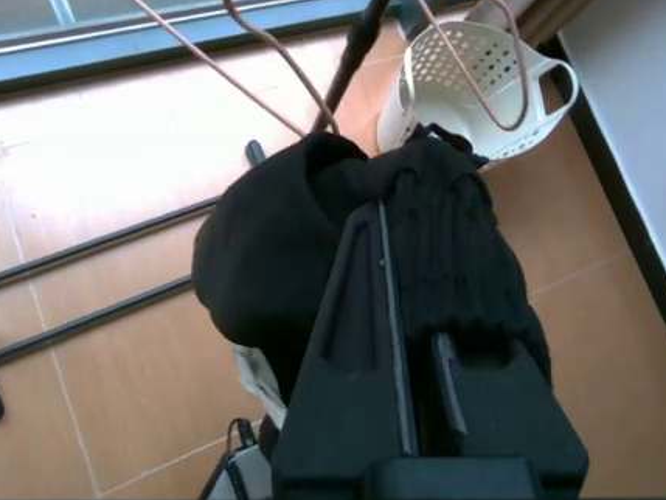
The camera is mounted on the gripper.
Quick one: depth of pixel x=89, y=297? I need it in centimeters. 117.2cm.
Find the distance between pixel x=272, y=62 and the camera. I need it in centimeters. It's 142.3cm away.
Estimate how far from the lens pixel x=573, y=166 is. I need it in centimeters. Somewhere near 160.7cm.
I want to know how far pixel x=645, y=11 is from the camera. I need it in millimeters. Pixel x=645, y=11 sits about 1297mm away.
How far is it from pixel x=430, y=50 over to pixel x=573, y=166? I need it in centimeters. About 66.5cm.
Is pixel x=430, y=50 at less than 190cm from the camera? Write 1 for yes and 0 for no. 1
